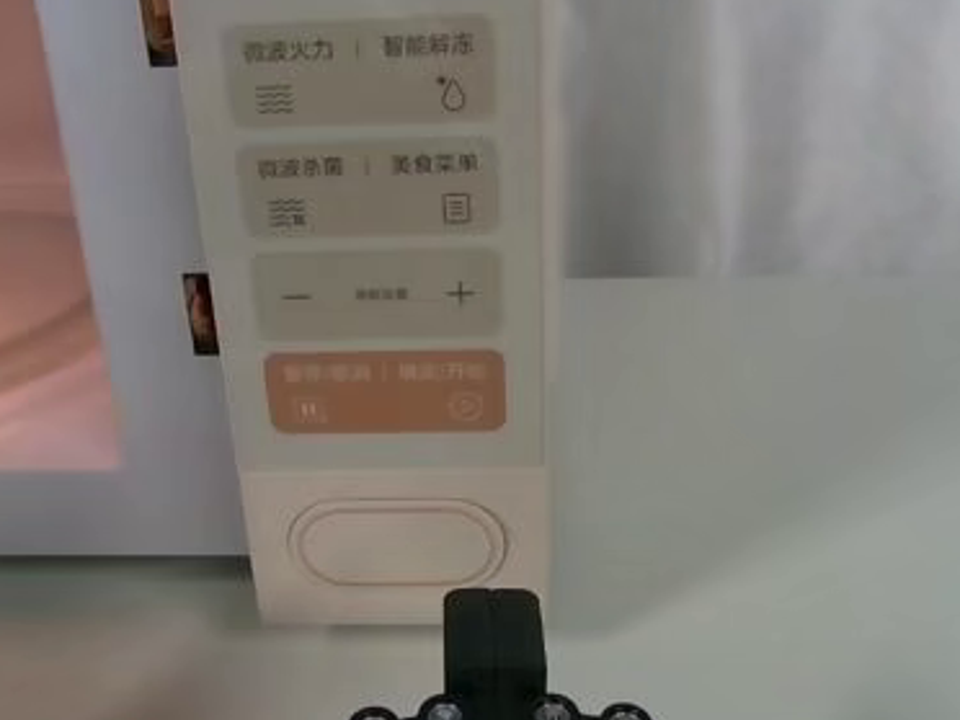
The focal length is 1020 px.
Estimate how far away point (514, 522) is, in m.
0.266
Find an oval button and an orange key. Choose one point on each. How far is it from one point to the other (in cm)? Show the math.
Oval button: pixel (396, 545), depth ≈ 27.0 cm
Orange key: pixel (388, 388), depth ≈ 25.1 cm
Difference in the image plane ≈ 4.4 cm
Depth difference = 27.0 − 25.1 = 1.9 cm
Straight-line distance = √(difference in the image plane² + depth difference²) = √(4.4² + 1.9²) = 4.8 cm
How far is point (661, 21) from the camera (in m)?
0.556
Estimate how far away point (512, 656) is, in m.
0.149
